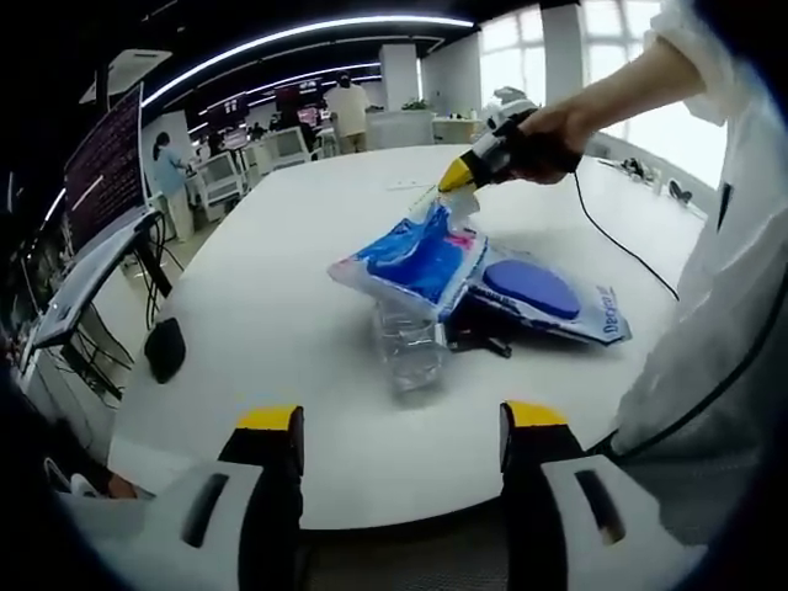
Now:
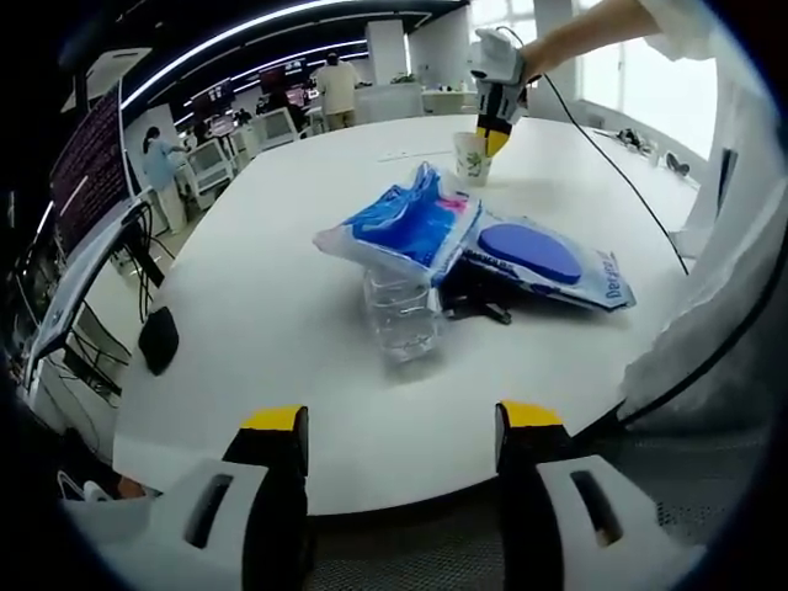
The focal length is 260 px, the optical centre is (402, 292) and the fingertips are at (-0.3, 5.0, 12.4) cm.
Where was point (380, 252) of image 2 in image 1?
[392, 288]
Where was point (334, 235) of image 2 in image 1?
[348, 268]
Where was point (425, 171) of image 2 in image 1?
[436, 208]
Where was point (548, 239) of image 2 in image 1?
[549, 275]
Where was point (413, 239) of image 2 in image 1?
[422, 275]
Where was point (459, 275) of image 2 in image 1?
[464, 309]
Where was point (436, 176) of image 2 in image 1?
[446, 213]
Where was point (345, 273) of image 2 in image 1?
[355, 302]
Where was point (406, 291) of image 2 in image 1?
[414, 324]
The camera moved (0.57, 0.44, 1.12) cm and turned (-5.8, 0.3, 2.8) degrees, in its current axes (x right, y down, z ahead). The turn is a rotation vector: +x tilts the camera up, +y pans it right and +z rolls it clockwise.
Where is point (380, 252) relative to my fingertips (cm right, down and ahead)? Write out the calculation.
Match in image 1: (392, 288)
Lens distortion: small
With the camera's turn undone = (392, 288) rotated by (5.8, -0.3, -2.8) degrees = (390, 262)
Shift in x = 390 - 380 = 10 px
Pixels from centre = 390 - 402 = -12 px
Depth = (focal length * move right - pixels from centre * move ahead) / shift = (260 * 0.57 - (-12) * 1.12) / 10 = (148.2 - (-13.44)) / 10 = 161.64 / 10 = 16.2 cm
Right of the camera = (x - centre x) * depth / focal length = (380 - 402) * 16.2 / 260 = -1.4 cm
Down from the camera = (y - centre y) * depth / focal length = (252 - 292) * 16.2 / 260 = -2.5 cm
Offset = (right, down, depth) - fingertips = (-1.4, -2.5, 16.2) - (-0.3, 5.0, 12.4) = (-1.1, -7.5, 3.8) cm
Between the fingers? no
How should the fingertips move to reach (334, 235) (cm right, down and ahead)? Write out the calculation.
Match in image 1: (348, 268)
Lens distortion: too large to triangulate
Depth by eye ≈ 15.9 cm
Right of the camera ≈ -4.3 cm
Down from the camera ≈ -3.6 cm
Offset = (right, down, depth) - fingertips = (-4.3, -3.6, 15.9) - (-0.3, 5.0, 12.4) = (-4.0, -8.6, 3.5) cm
Between the fingers? no
